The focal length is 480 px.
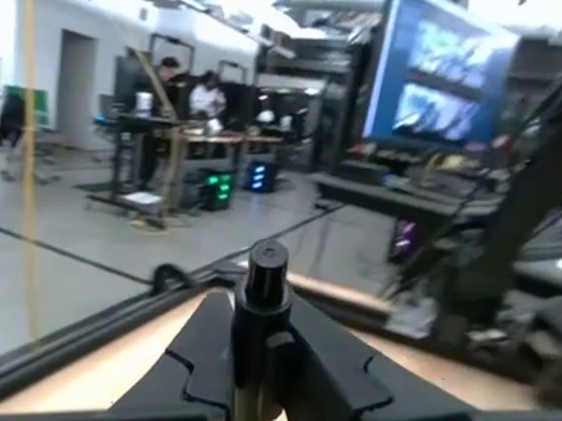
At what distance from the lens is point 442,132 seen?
1.515m

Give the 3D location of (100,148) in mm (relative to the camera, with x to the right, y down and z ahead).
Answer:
(-2377, -814, 6006)

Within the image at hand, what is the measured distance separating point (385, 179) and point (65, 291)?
1994mm

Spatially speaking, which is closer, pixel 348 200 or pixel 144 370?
pixel 144 370

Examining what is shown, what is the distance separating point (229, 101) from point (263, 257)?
575.6cm

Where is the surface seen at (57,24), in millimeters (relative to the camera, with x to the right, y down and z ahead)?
(-2798, -2349, 5675)

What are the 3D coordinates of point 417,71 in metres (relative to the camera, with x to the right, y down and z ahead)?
(0.362, -0.377, 1.367)

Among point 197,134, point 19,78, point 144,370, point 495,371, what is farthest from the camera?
point 19,78

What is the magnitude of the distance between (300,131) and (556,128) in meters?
5.496

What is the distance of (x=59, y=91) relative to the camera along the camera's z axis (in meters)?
5.826

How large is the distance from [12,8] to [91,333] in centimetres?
620.2

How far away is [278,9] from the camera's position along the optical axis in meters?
5.871

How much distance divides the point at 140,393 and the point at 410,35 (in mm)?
1383

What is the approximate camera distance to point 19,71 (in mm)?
5448

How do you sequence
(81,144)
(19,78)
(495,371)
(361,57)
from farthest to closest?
(81,144) > (19,78) > (361,57) > (495,371)

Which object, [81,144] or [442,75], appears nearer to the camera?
[442,75]

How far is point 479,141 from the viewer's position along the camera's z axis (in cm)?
166.6

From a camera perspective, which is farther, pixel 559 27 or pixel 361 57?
pixel 559 27

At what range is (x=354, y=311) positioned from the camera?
0.753 m

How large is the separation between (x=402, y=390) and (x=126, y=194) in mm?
4778

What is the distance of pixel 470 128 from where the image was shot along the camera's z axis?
1.614m

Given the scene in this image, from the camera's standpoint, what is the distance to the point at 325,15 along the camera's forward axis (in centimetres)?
586.4

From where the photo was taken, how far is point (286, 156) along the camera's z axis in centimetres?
598.0
